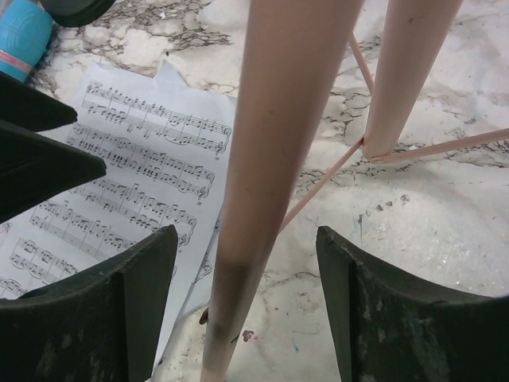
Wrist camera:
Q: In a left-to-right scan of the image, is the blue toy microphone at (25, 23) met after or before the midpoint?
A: Before
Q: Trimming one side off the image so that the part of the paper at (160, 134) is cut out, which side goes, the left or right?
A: Left
